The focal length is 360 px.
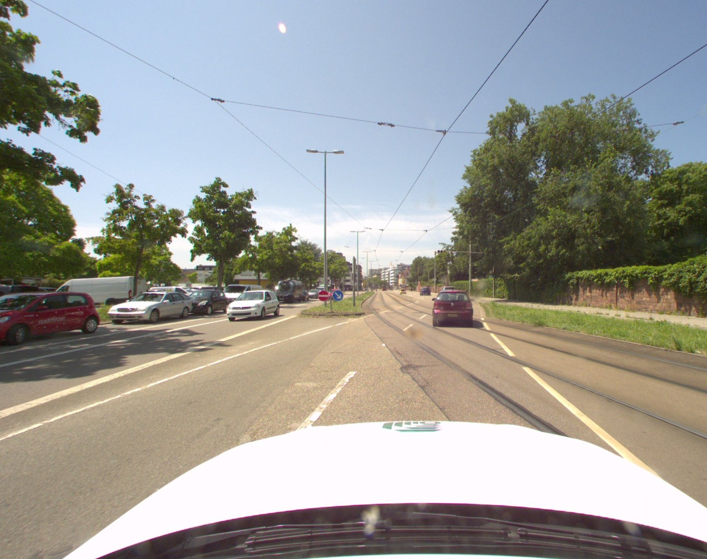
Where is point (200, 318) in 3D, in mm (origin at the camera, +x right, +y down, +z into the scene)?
(-7998, 2109, 20664)

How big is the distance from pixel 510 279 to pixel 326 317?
21.8 metres

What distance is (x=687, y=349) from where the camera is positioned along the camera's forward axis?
22.6ft

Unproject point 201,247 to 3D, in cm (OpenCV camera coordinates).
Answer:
(-1250, -261, 3258)

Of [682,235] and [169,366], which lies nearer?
[169,366]

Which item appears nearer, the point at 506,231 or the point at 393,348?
the point at 393,348

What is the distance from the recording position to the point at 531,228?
2745 centimetres

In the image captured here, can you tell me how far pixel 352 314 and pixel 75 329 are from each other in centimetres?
1095

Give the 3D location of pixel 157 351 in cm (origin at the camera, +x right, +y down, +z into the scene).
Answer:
(-459, 172, 939)

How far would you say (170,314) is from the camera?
19009 millimetres

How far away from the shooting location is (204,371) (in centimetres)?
685

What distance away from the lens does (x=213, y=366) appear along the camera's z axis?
7.25 m

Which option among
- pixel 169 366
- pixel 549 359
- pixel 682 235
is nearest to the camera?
pixel 549 359

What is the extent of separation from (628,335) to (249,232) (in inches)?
1131

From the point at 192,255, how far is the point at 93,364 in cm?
2615

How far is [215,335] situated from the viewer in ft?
39.4

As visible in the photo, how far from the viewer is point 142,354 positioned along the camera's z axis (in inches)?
355

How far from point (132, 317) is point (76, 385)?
12.3 m

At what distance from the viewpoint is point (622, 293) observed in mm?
18890

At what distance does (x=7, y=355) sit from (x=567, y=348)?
13.7 m

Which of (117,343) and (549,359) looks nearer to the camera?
(549,359)

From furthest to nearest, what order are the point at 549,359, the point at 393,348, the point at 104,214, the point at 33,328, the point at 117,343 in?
the point at 104,214 → the point at 33,328 → the point at 117,343 → the point at 393,348 → the point at 549,359

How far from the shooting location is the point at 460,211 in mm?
35331
